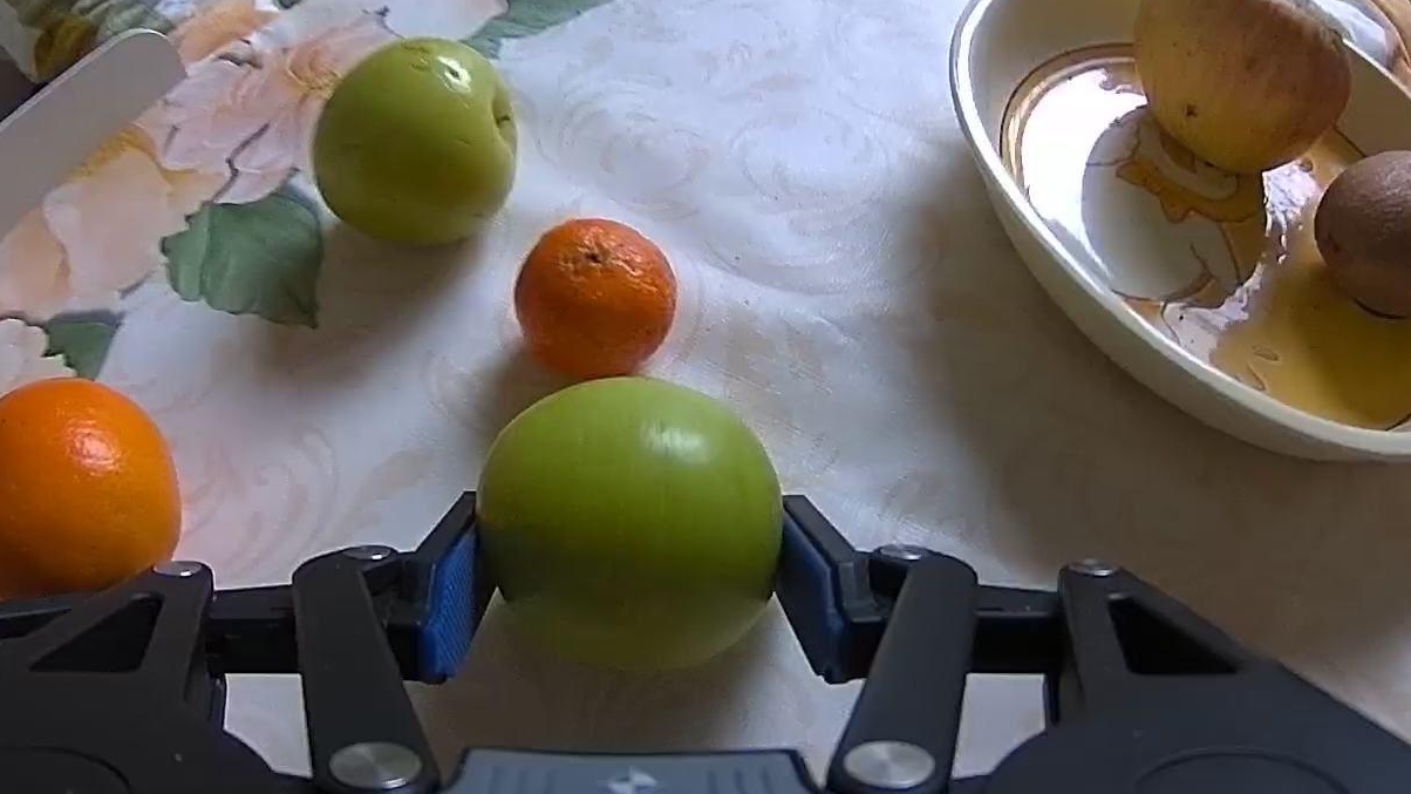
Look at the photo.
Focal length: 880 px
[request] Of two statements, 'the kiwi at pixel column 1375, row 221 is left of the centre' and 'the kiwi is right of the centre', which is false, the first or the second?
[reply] the first
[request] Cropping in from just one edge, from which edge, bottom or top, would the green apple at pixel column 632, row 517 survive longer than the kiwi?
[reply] top
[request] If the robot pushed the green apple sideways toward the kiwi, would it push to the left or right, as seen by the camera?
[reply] right
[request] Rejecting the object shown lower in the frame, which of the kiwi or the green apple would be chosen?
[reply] the kiwi
